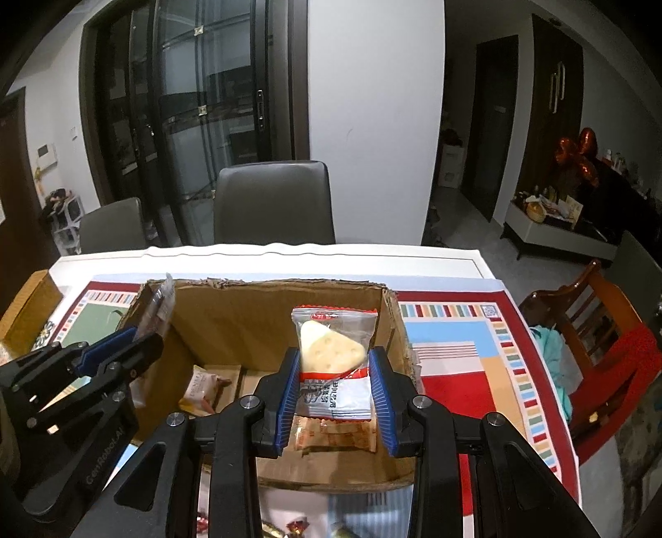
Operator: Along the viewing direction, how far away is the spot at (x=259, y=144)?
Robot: 109.9cm
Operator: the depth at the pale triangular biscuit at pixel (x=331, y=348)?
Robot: 11.6cm
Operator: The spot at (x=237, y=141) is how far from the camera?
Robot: 111.0cm
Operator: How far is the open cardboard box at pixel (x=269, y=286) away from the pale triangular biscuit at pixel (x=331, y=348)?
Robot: 10.2cm
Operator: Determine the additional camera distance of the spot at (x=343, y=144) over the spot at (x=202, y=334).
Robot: 77.3cm
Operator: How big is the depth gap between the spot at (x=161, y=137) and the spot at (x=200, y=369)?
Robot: 77.1cm
